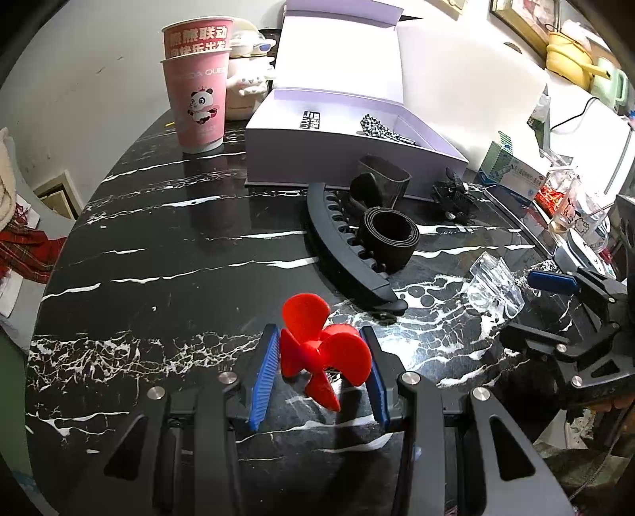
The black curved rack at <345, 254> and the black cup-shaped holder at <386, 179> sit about 2.8 in from each other.
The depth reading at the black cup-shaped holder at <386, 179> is 6.8 in.
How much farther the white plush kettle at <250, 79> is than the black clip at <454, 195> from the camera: 2.8 in.
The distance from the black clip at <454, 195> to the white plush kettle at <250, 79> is 12.7 in.
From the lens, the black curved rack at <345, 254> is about 6.1 in away.
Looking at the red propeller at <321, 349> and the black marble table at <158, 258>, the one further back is the black marble table.
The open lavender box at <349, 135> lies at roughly 7.3 in from the camera.
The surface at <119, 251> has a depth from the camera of 6.0 in.
